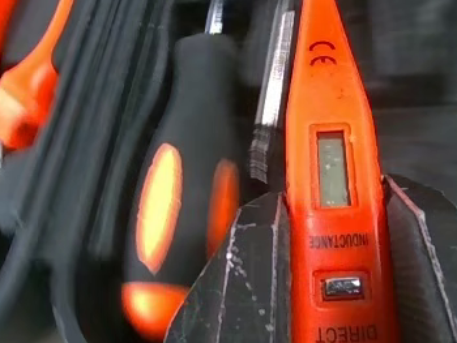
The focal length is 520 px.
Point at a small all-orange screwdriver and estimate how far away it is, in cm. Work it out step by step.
Position in the image: (330, 192)
Edges: (286, 194), (381, 190)
Size in pixels = √((381 − 286)² + (194 − 190)²) = 95 px
Physical size ≈ 1.7 cm
Distance from the camera = focal length × physical size ÷ size in pixels = 520 × 1.7 ÷ 95 = 9.3 cm
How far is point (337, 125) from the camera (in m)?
0.099
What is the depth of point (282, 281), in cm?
6.7
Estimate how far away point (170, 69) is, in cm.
13.8
